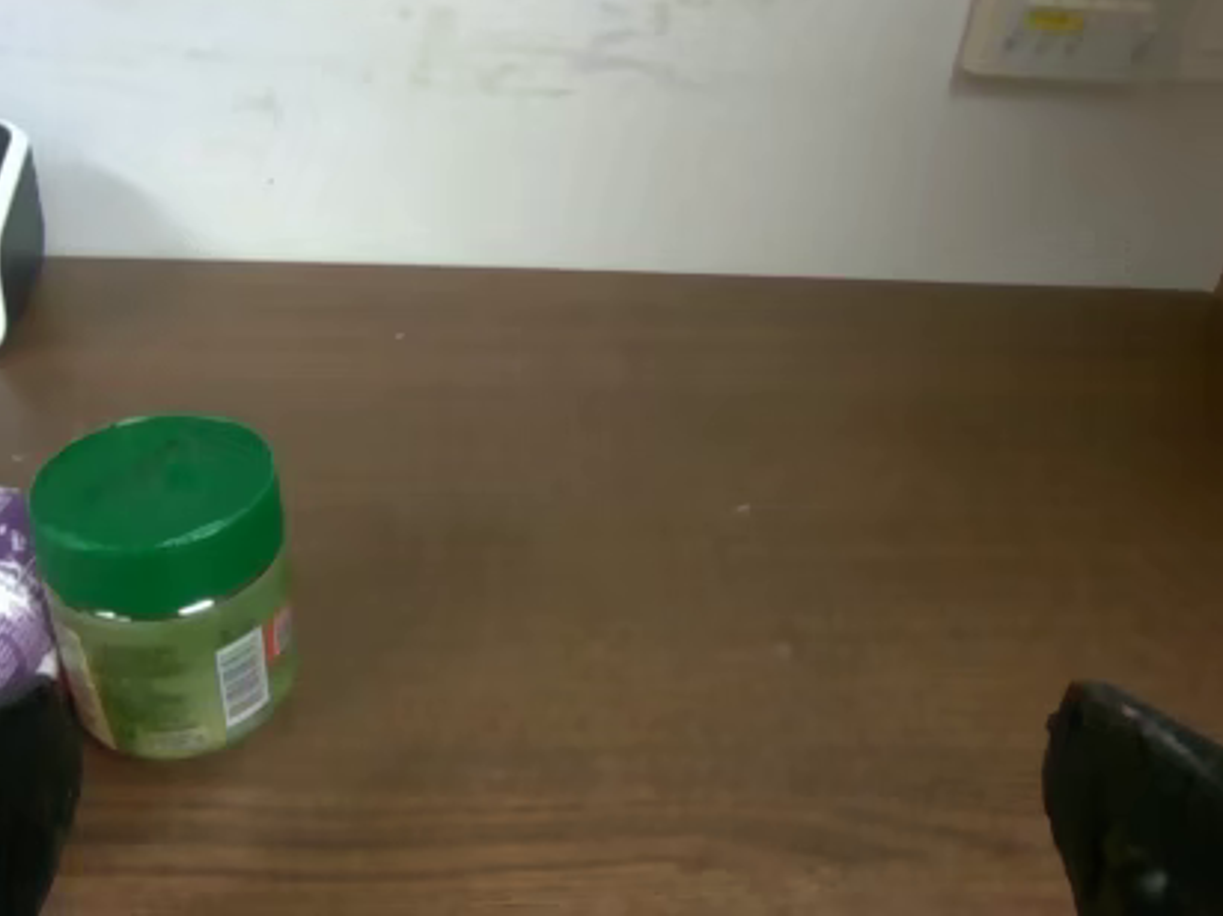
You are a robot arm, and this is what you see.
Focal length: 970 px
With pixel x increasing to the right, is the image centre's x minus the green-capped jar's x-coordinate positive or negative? positive
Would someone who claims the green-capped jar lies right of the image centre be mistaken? yes
